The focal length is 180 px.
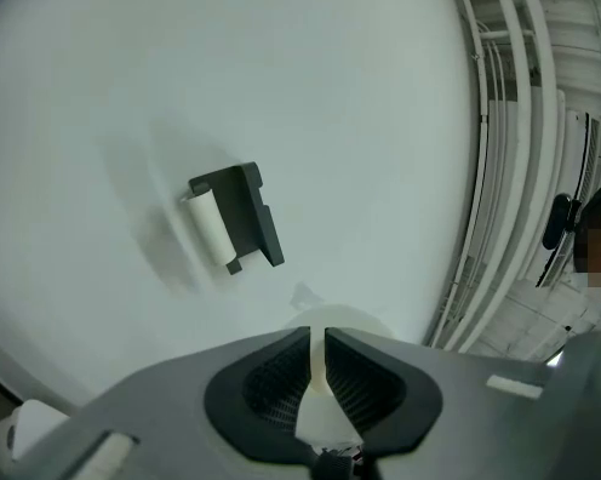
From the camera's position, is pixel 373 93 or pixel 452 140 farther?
pixel 452 140

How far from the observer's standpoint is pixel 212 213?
277mm

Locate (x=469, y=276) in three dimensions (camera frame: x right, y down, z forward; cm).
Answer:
(170.4, 38.1, 138.7)

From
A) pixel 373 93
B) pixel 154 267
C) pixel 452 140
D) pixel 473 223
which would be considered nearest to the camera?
pixel 154 267

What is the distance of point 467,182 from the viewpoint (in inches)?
40.06

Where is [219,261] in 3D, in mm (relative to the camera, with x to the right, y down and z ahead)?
(-134, 35, 295)

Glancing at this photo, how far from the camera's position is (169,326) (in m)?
0.383

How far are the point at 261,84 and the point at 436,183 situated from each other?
959 mm

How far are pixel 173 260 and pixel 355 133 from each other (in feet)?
1.855

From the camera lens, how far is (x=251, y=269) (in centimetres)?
45.4

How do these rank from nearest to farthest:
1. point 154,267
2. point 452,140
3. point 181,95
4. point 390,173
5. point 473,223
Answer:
point 181,95, point 154,267, point 390,173, point 452,140, point 473,223

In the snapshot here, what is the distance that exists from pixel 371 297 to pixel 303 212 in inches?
22.40

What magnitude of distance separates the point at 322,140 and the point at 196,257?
1.348ft

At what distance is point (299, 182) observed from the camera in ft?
1.456

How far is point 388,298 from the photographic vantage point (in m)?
0.894

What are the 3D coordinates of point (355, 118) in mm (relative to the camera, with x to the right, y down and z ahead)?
(151, -355, 456)

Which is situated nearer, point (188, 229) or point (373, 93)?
point (188, 229)

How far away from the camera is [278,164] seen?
402 mm

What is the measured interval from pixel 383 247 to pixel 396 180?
0.940 feet

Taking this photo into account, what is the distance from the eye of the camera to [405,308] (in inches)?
43.47

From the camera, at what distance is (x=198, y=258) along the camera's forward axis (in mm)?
379

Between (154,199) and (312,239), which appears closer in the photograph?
(154,199)

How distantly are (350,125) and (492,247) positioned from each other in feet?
5.572
